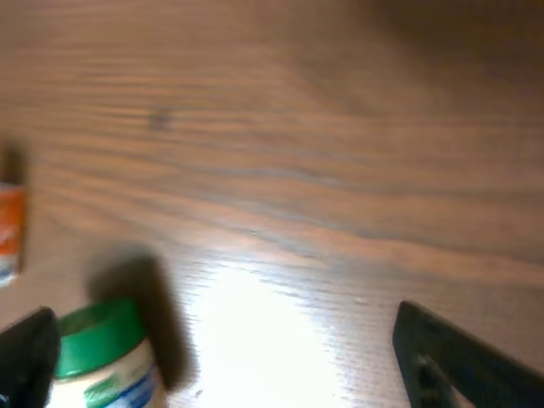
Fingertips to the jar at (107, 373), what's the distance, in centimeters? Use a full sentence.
The jar at (107, 373) lies roughly 15 cm from the fingertips.
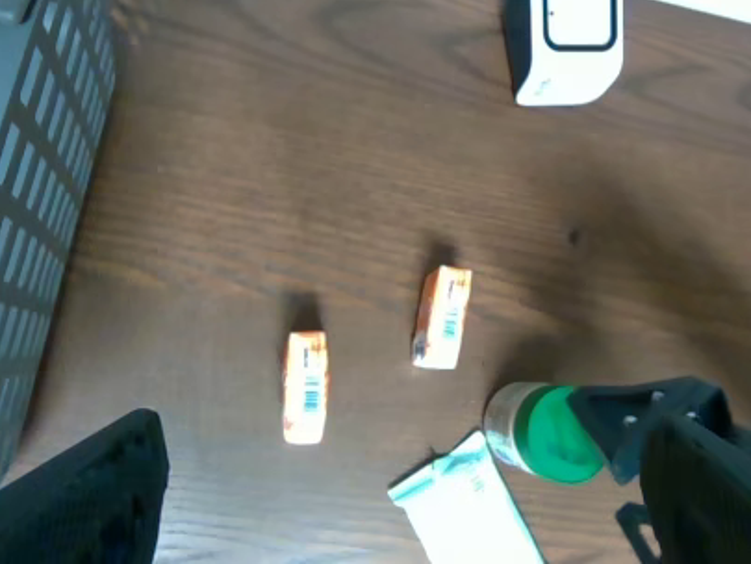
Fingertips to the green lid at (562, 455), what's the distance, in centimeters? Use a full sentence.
The green lid at (562, 455) lies roughly 34 cm from the fingertips.
